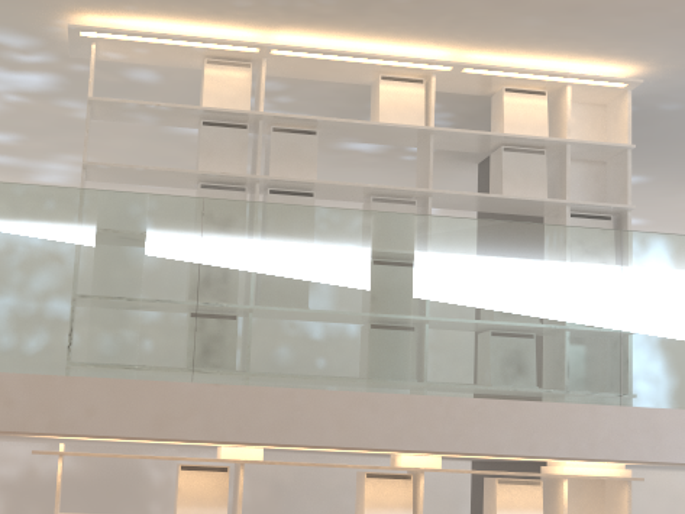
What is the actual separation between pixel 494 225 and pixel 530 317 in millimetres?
422

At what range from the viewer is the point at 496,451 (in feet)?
17.2

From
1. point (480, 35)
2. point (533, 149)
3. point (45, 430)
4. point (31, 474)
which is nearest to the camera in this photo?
point (45, 430)

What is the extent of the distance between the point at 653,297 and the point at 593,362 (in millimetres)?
404

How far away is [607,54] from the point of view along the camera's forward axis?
659 centimetres

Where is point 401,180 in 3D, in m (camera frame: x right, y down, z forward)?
(0.45, -0.58, 9.68)

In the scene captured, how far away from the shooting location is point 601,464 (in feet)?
21.7

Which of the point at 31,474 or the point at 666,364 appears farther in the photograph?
the point at 31,474

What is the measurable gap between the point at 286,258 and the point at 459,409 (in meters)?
0.94

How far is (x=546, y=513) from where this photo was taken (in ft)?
22.1

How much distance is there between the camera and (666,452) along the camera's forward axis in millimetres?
5373

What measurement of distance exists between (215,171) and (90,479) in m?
4.44

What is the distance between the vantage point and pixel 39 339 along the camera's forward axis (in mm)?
5077

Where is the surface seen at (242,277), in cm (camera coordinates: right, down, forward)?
(-41, 8, 526)

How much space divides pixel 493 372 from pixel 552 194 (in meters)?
1.84

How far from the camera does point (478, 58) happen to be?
6.74m

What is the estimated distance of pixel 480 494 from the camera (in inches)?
335

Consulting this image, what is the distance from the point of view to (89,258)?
516 cm

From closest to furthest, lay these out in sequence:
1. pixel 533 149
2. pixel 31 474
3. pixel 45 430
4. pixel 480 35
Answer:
pixel 45 430 → pixel 480 35 → pixel 533 149 → pixel 31 474

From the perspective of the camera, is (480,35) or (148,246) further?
(480,35)

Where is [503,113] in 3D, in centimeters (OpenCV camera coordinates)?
(86, -77, 685)

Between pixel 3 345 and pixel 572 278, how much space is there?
2.38 m

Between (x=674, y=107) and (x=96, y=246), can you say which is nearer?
(x=96, y=246)
